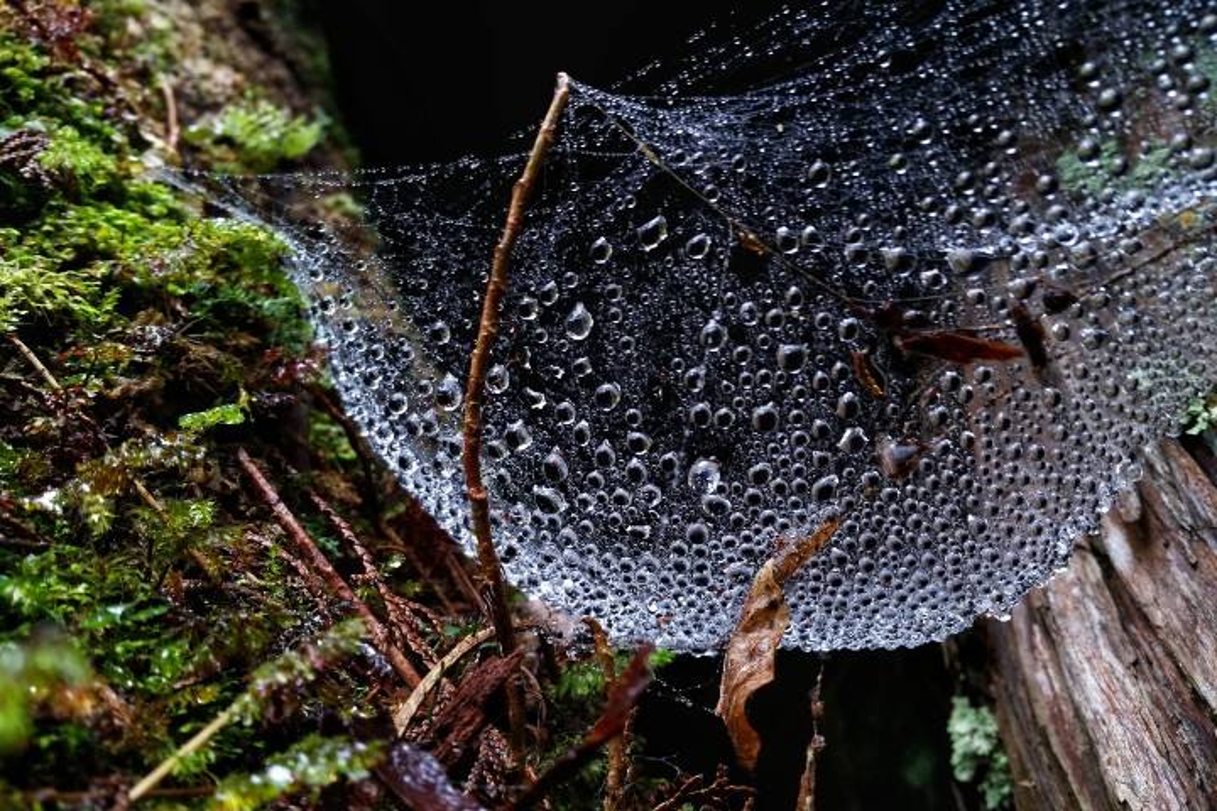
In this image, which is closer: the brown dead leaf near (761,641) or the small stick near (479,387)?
Should be the small stick.

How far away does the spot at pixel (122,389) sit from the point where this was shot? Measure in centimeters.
20.1cm or so.

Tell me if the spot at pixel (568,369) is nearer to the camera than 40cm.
yes

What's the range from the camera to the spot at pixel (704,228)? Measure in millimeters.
Close to 232mm.

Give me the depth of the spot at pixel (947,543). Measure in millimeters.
Approximately 216mm.

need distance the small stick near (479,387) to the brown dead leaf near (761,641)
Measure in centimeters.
Approximately 8.0cm.

